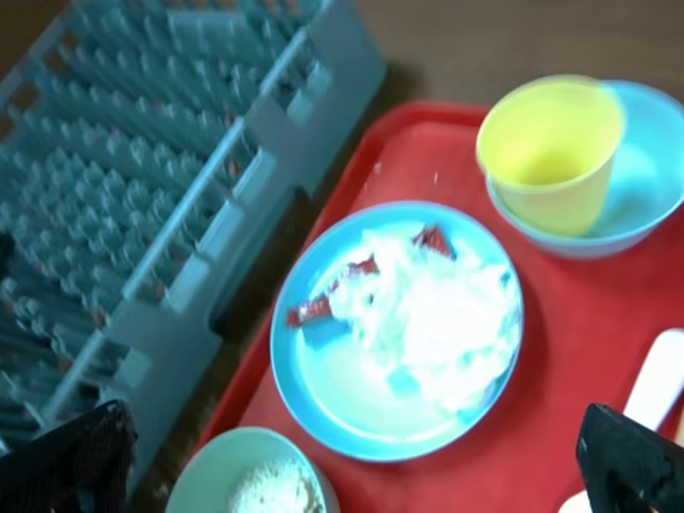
### What's the distance between the gripper's fingertips and the yellow cup at (555, 126)? A rough figure will do.
Approx. 247 mm.

### How big is the gap between the gripper tips and the bowl at (660, 157)? A rough figure will do.
Approx. 294 mm.

